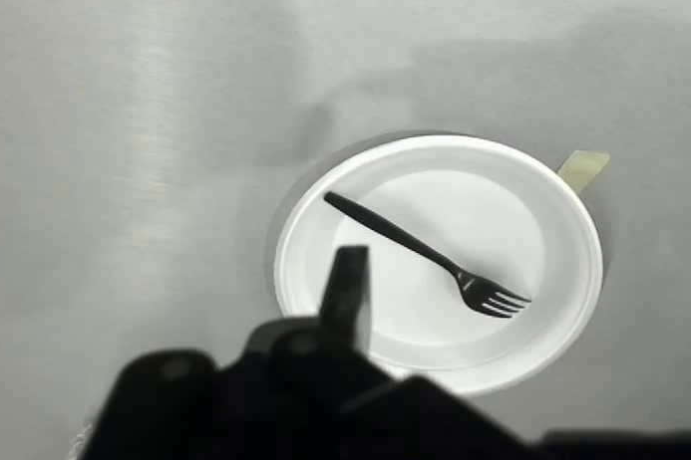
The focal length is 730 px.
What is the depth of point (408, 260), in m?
0.521
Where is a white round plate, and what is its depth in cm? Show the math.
Pixel: (457, 187)
Edges: (313, 184), (580, 329)
Span in the image = √((580 − 313)² + (329 − 184)²) = 304 px
Real span ≈ 21.6 cm
Depth = focal length × real span / span in the image = 730 × 21.6 / 304 = 51.9 cm
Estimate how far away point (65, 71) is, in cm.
45.8
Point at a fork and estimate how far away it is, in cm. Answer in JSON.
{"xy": [484, 295], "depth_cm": 52.3}
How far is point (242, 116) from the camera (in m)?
0.473
